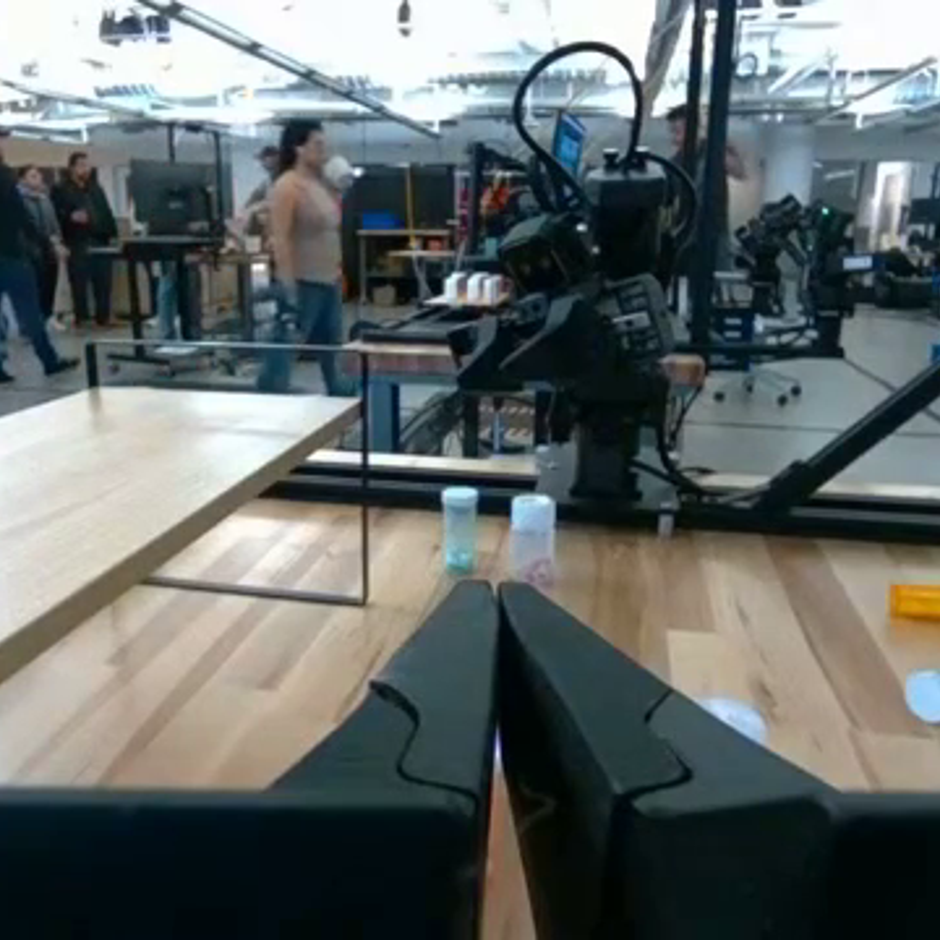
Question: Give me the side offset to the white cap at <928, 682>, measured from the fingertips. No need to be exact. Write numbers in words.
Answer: Twenty-six centimetres to the right

